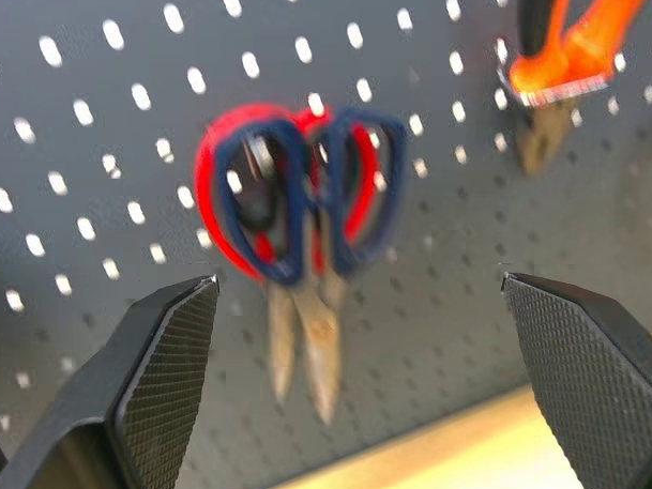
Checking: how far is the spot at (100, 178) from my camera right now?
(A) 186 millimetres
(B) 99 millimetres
(A)
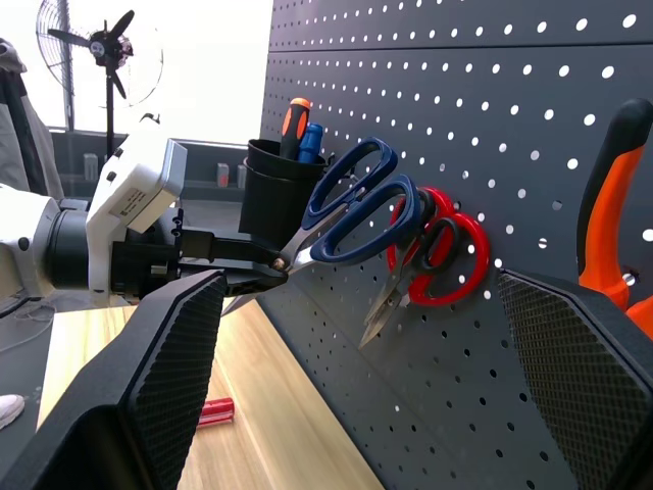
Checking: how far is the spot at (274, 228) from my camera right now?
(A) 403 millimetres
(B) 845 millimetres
(A)
